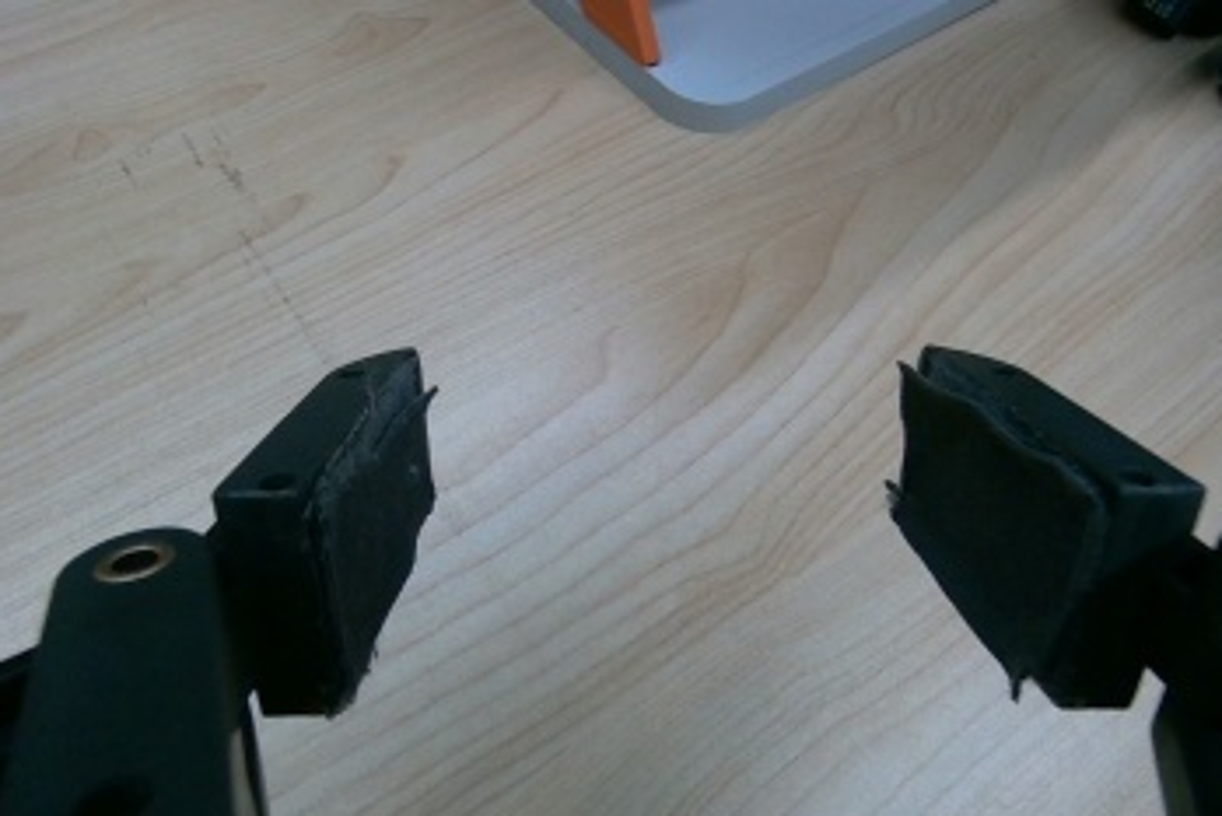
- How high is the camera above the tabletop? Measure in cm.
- 17.9 centimeters
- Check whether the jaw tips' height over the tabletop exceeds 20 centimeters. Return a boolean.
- false
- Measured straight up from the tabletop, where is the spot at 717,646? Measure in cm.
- 0.0 centimeters
